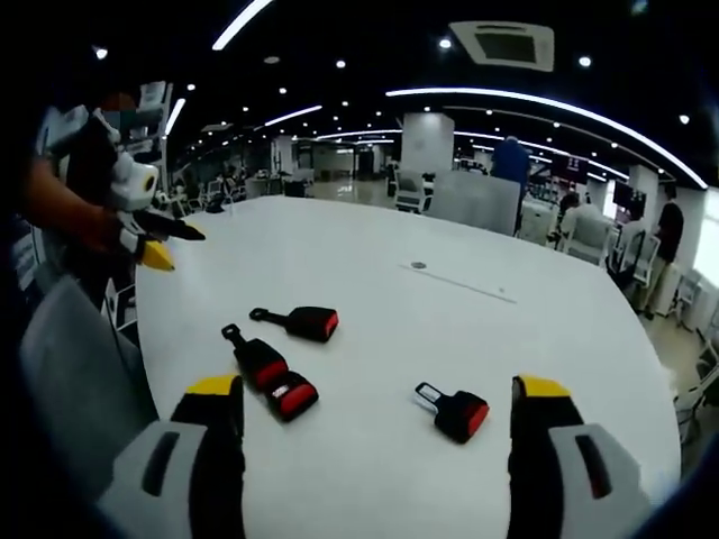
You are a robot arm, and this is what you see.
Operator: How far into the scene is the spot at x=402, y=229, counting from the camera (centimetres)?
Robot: Roughly 88.6 cm
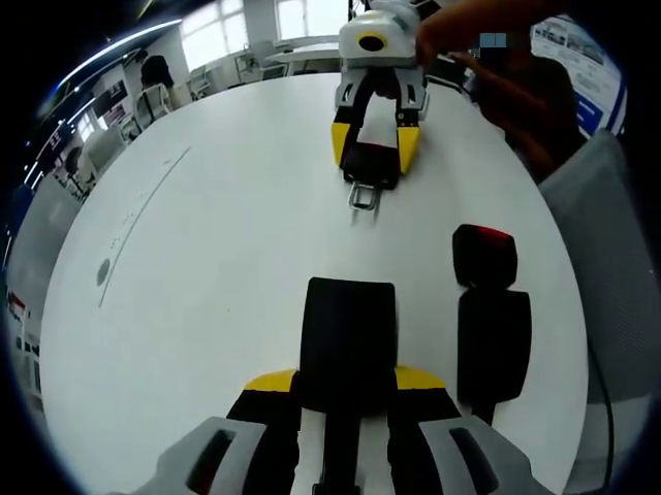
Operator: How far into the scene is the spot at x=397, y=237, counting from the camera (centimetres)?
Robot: Roughly 16.8 cm
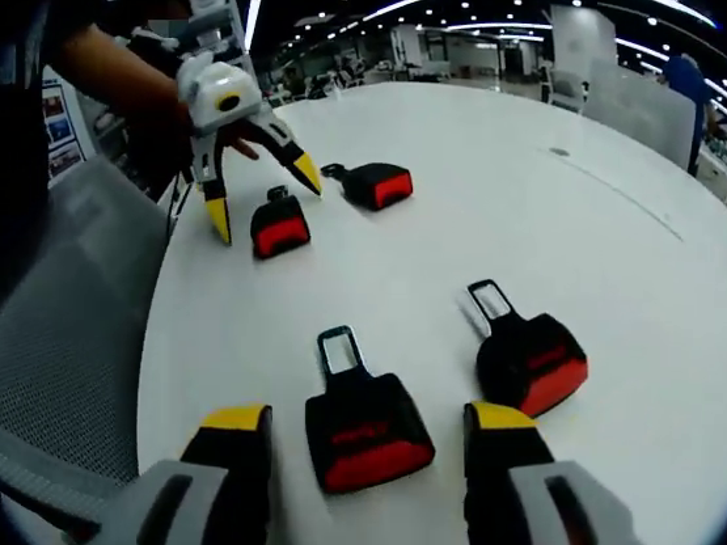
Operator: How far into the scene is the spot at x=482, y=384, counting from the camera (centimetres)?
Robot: Roughly 12.4 cm
